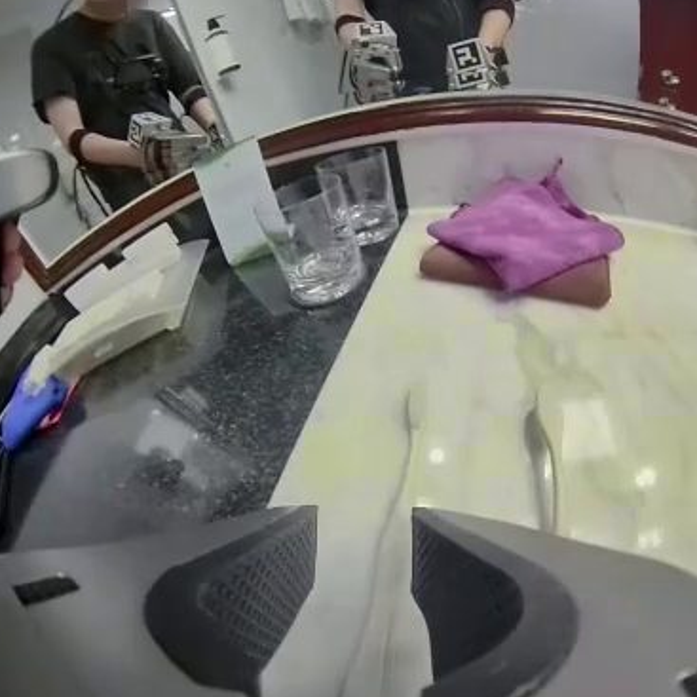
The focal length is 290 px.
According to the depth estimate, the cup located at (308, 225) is 20.9 cm from the camera.
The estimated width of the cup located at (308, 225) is 7.2 cm.
